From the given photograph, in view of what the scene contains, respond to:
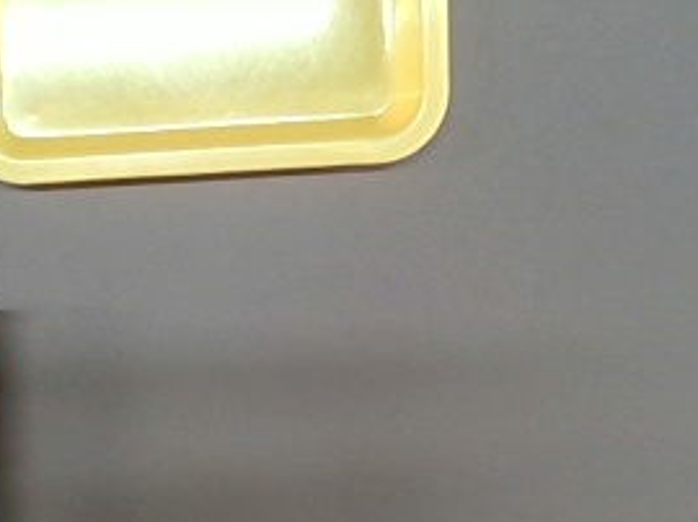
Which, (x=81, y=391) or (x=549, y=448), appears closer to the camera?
(x=81, y=391)

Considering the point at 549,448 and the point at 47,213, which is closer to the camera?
the point at 47,213

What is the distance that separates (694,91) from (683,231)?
3.07 inches

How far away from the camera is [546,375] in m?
0.606

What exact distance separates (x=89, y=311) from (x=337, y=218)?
150mm

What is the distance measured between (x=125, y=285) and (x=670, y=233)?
0.314 metres

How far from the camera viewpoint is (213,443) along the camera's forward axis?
0.576 m

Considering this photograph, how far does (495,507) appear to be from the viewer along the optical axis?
1.998ft

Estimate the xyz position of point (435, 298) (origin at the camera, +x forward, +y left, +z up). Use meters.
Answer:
(0.591, -0.048, -0.023)

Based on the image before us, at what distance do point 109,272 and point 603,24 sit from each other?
0.307m

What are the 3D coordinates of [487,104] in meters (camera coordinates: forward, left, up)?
(0.585, -0.074, 0.086)

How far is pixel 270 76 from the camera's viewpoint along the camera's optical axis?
1.856 feet

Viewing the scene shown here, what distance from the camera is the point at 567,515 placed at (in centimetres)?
61.7

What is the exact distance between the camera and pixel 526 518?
613 millimetres

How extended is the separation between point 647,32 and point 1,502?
0.454 metres

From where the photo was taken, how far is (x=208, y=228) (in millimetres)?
565

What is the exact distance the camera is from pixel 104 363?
56.1 cm

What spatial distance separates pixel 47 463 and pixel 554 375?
302mm

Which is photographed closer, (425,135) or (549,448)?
(425,135)

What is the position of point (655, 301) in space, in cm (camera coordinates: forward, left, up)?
(61.3, -17.5, -2.5)

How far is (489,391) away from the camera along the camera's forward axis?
60.2 cm
